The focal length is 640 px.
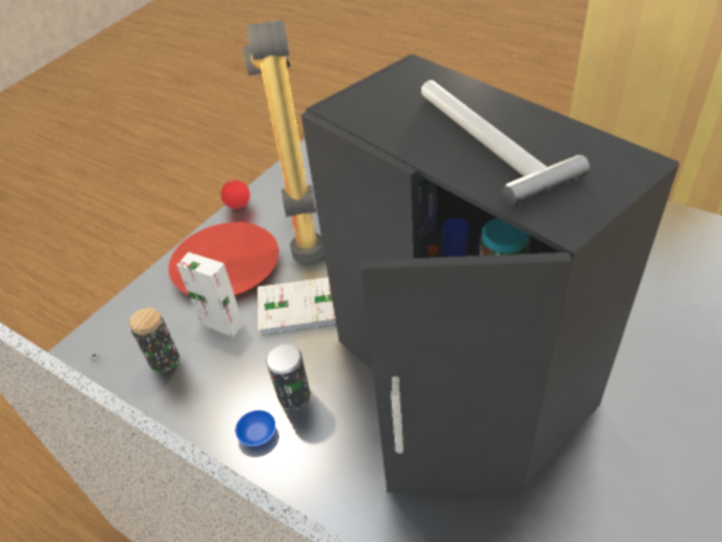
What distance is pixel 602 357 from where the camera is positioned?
3.308 ft

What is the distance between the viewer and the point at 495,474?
3.359 ft

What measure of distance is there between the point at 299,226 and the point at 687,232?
0.899m

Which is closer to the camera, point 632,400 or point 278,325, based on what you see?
point 632,400

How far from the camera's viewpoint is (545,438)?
100.8cm

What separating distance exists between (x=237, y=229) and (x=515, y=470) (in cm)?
91.1

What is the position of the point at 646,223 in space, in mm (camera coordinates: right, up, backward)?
(370, 61, -823)

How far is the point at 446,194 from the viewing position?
3.891 feet

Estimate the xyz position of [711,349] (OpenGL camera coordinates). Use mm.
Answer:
(686, -153, -1237)

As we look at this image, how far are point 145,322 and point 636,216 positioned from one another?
0.889 metres

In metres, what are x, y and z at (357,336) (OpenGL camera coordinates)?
(-0.007, -0.128, -1.237)

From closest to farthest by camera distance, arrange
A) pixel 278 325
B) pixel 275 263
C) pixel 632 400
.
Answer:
pixel 632 400, pixel 278 325, pixel 275 263

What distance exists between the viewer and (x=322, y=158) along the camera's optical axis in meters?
0.978

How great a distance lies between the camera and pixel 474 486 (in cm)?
105.2

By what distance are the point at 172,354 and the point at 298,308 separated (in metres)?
0.276

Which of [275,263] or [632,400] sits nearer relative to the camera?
[632,400]

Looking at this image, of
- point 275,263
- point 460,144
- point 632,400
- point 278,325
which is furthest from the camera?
point 275,263

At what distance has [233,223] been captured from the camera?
1.606 m

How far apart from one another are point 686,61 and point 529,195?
4.575 ft

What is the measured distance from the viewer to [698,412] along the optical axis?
44.85 inches

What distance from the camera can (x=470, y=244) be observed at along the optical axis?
1.109 meters

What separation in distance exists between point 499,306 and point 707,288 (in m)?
0.835
